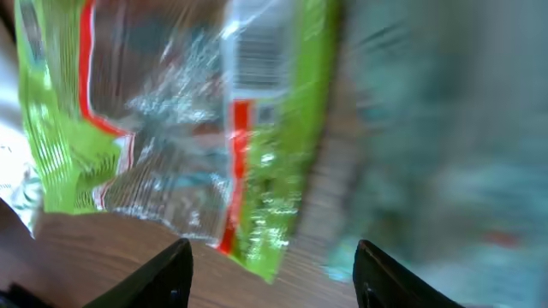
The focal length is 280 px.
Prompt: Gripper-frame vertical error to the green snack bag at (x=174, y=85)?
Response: up 4.9 centimeters

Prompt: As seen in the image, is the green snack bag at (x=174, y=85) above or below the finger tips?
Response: above

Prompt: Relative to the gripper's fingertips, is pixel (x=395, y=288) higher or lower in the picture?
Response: lower

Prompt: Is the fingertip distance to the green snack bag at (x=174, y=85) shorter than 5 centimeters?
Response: no

